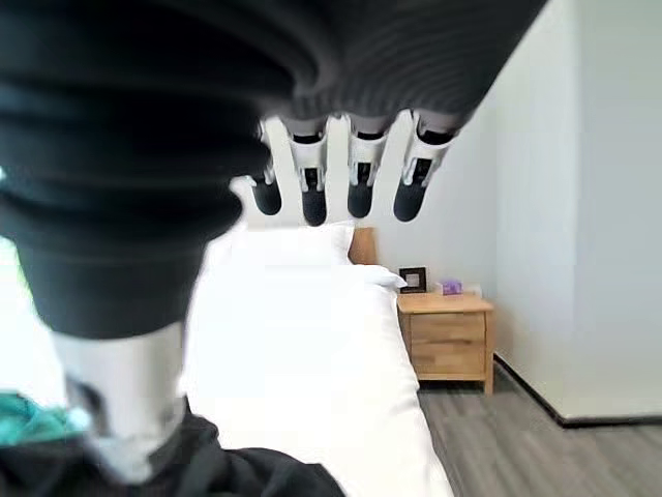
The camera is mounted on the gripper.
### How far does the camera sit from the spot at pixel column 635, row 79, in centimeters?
109.9 cm

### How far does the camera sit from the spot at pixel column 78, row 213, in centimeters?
6.8 cm

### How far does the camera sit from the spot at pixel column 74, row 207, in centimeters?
6.7 cm

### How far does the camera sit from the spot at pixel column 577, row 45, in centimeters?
111.7 cm

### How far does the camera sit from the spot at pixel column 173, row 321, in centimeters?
9.7 cm

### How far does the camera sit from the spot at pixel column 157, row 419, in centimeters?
11.1 cm

